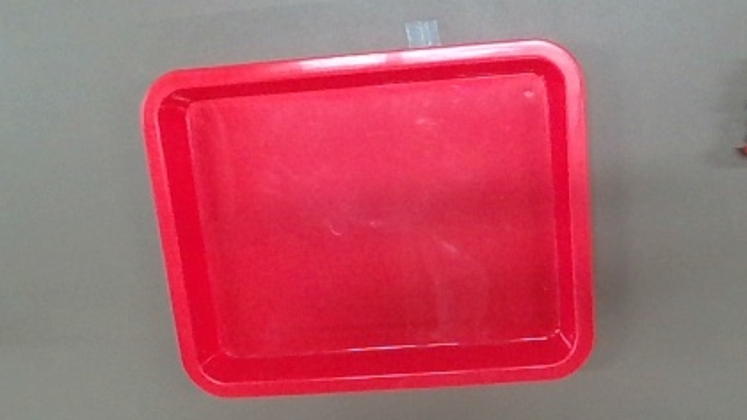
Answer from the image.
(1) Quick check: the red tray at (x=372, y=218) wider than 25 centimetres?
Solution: yes
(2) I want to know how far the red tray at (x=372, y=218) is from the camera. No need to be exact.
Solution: Looks like 22 inches.
